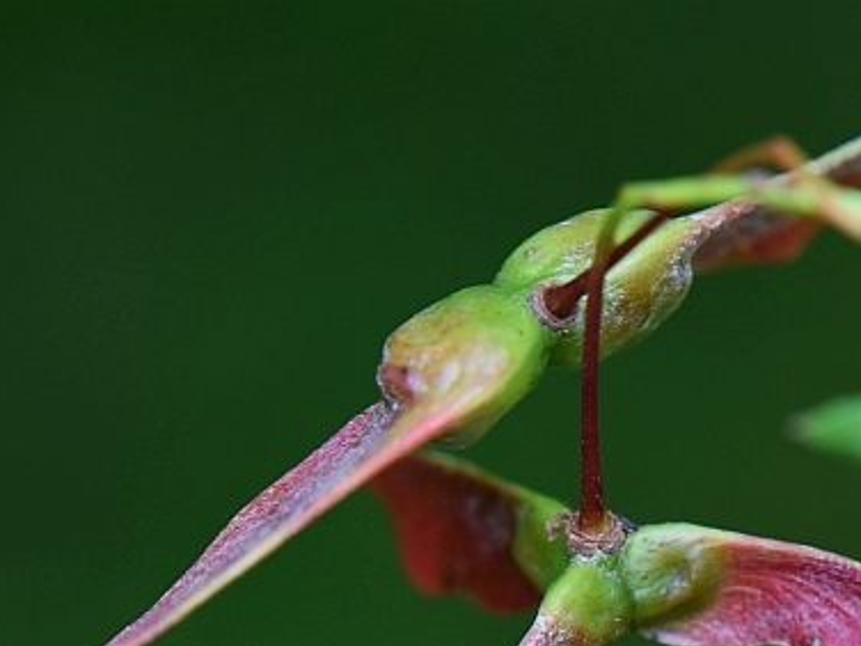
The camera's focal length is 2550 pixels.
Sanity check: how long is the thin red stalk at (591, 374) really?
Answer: 1.2 cm
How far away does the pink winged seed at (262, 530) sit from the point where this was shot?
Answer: 8.4 cm
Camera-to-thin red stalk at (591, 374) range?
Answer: 8.8 cm
